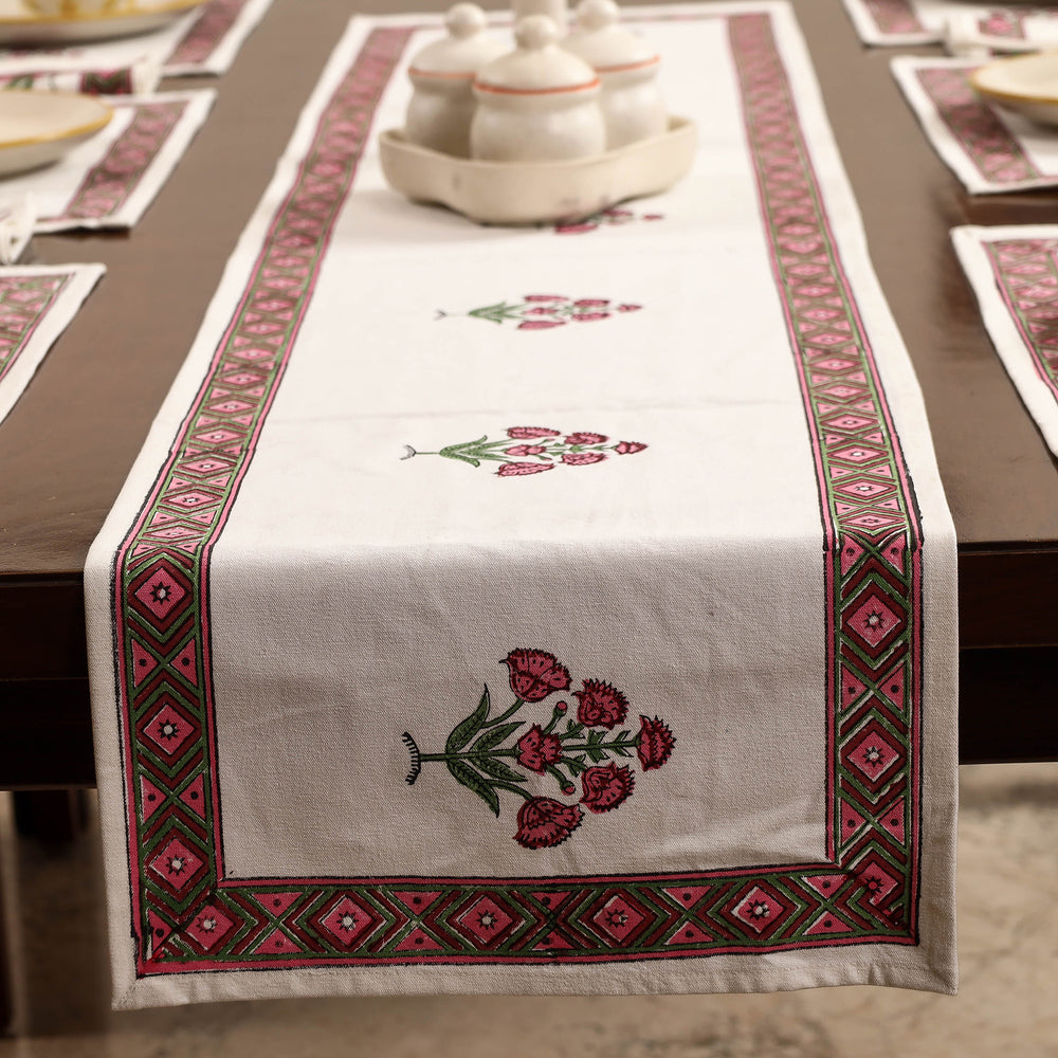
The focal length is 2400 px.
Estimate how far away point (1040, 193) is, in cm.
146.0
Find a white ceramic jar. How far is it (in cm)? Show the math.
Location: (536, 102)
Opposite edges: (530, 161), (545, 15)
Size in pixels = √((545 - 530)² + (161 - 15)²) = 147 px
Physical size ≈ 8.6 cm
Depth = focal length × physical size / size in pixels = 2400 × 8.6 / 147 = 140.4 cm
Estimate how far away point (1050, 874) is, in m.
1.772
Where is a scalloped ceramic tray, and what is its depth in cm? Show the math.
Location: (537, 178)
Opposite edges: (391, 184), (687, 171)
Size in pixels = √((687 - 391)² + (184 - 171)²) = 296 px
Physical size ≈ 17.8 cm
Depth = focal length × physical size / size in pixels = 2400 × 17.8 / 296 = 144.3 cm
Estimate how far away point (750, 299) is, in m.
1.313
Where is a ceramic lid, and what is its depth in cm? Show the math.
Location: (536, 64)
Opposite edges: (478, 71), (586, 62)
Size in pixels = √((586 - 478)² + (71 - 62)²) = 108 px
Physical size ≈ 6.3 cm
Depth = focal length × physical size / size in pixels = 2400 × 6.3 / 108 = 140.0 cm
